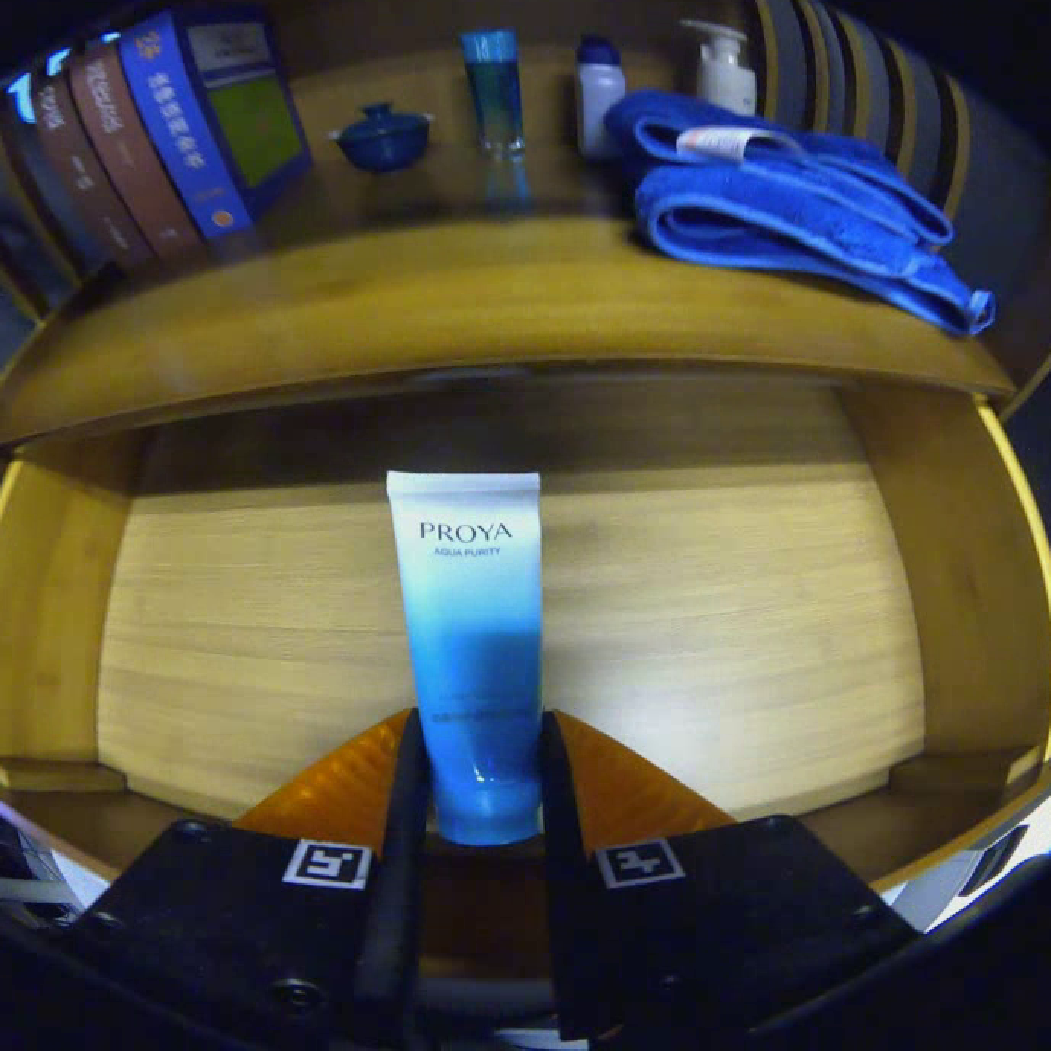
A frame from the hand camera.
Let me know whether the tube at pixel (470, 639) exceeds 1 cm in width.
Yes
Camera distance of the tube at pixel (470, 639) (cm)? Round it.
13 cm
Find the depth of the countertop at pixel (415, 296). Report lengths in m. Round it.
0.17 m
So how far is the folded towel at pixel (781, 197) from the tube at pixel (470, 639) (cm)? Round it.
21 cm
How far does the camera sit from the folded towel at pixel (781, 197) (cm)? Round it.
13 cm
